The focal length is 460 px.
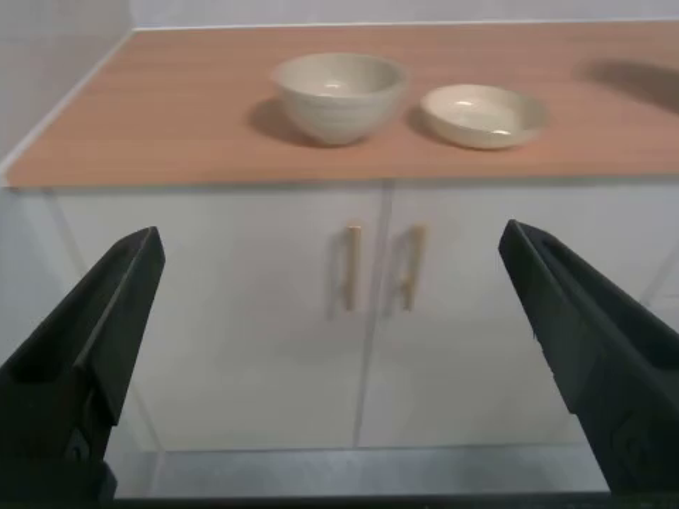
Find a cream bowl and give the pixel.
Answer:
(338, 96)

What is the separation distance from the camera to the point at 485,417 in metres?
0.868

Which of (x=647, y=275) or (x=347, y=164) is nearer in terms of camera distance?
(x=347, y=164)

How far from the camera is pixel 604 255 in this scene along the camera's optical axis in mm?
618

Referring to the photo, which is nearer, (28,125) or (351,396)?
(28,125)

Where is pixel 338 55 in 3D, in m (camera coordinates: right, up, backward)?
(-0.003, 0.239, -0.555)

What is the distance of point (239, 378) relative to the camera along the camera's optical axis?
73.7 cm

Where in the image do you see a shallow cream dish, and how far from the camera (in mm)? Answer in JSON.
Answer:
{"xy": [483, 115], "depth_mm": 596}

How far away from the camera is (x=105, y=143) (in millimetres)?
497

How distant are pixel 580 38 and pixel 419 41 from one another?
29.4cm

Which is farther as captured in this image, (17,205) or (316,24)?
(316,24)

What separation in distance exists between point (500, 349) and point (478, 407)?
16.7cm

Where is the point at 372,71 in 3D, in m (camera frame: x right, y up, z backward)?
(0.038, 0.219, -0.556)

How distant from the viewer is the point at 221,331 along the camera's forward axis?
0.653 metres

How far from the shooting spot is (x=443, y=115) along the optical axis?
1.887ft

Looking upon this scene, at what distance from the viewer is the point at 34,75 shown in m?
0.502

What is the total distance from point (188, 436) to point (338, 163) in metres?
0.651

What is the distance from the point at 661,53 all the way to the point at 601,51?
8.8 cm

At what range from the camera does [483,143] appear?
515 millimetres
